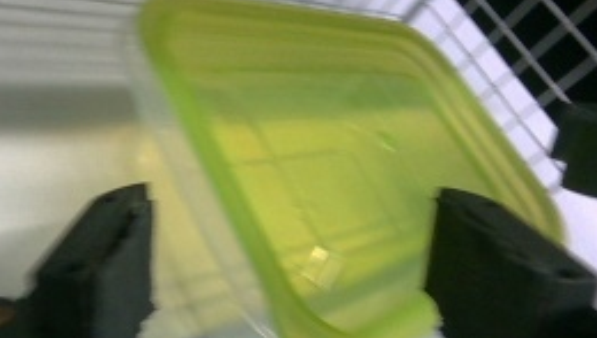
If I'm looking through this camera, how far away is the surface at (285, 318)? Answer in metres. Roughly 0.089 m
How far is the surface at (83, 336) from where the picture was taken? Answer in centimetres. Roughly 6.4 cm
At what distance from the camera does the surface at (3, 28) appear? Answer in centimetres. Roughly 16.0 cm
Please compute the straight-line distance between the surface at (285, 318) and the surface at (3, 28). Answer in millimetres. Roughly 141 mm
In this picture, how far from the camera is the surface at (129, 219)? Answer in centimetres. Roughly 8.4 cm
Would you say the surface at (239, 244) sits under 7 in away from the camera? Yes
